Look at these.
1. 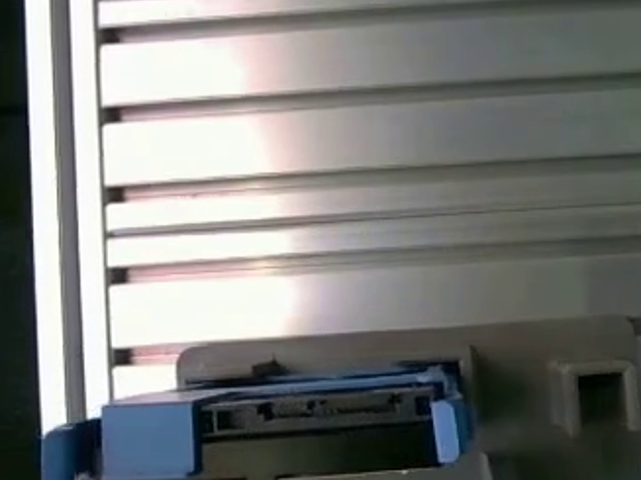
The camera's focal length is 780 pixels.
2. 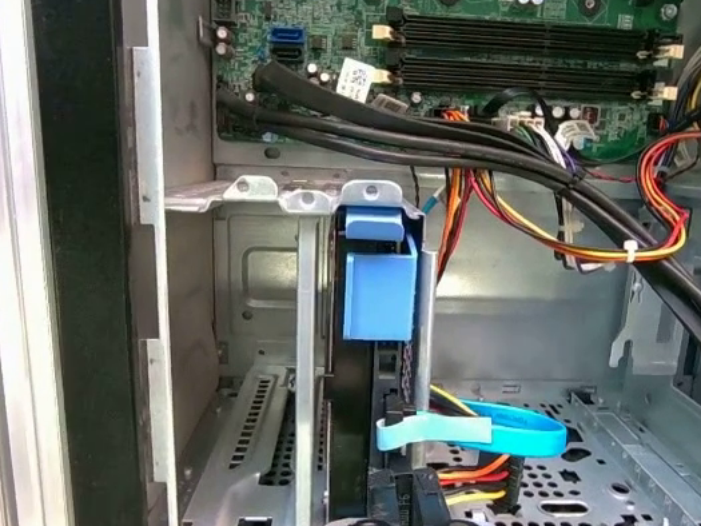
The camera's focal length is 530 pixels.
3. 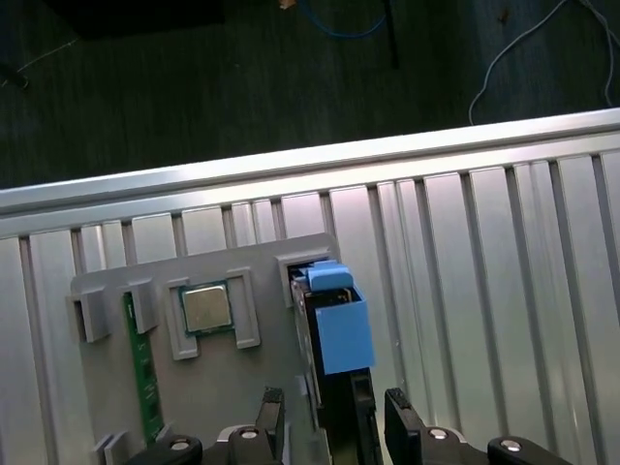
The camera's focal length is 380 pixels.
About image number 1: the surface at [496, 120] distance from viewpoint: 37.0 cm
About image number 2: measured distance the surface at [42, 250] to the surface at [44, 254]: 0.1 cm
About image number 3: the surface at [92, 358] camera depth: 28.7 cm
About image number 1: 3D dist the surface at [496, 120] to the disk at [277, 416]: 20.8 cm
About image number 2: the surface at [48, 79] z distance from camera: 12.9 cm
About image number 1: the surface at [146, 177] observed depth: 39.8 cm
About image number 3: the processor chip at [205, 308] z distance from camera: 28.2 cm
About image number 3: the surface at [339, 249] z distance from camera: 31.0 cm
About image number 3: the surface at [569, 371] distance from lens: 31.9 cm
